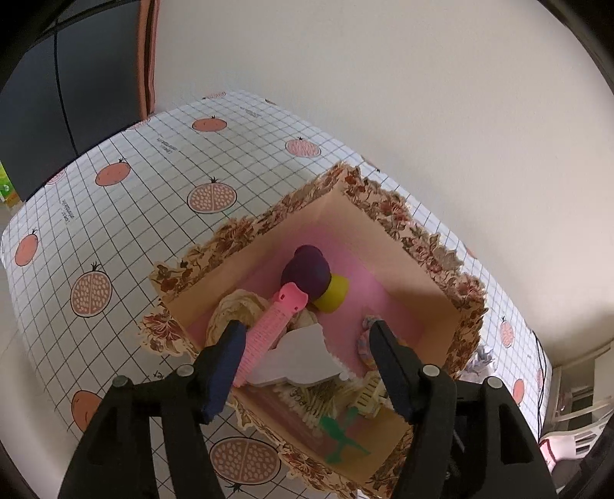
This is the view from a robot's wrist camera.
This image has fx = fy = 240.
Query: How far is point 492,172 from me, looking through this camera?
a: 26 in b: 14 in
Result: b
Query: How distant is point 293,205 from point 312,233?
a: 2 in b: 3 in c: 4 in d: 1 in
Result: c
Query: How distant is point 309,335 from point 436,195?
a: 8 in b: 17 in
Result: b
